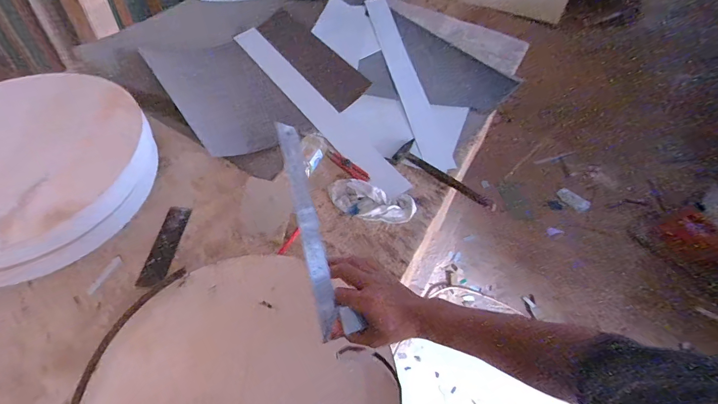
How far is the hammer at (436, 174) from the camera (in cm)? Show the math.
Opposite edges: (385, 157), (495, 208)
Physical size across the line of sight ≈ 30.8 cm
Apparent size = √((495 − 385)² + (208 − 157)²) = 121 px
Focal length ≈ 370 px
Depth = focal length × physical size / apparent size = 370 × 30.8 / 121 = 94.2 cm
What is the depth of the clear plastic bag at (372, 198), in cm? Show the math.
Opposite edges: (327, 189), (414, 215)
Physical size across the line of sight ≈ 21.8 cm
Apparent size = √((414 − 327)² + (215 − 189)²) = 91 px
Depth = focal length × physical size / apparent size = 370 × 21.8 / 91 = 88.6 cm
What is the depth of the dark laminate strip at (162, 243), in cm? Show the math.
Opposite edges: (183, 207), (147, 287)
Physical size across the line of sight ≈ 19.4 cm
Apparent size = √((183 − 147)² + (287 − 207)²) = 88 px
Depth = focal length × physical size / apparent size = 370 × 19.4 / 88 = 81.6 cm
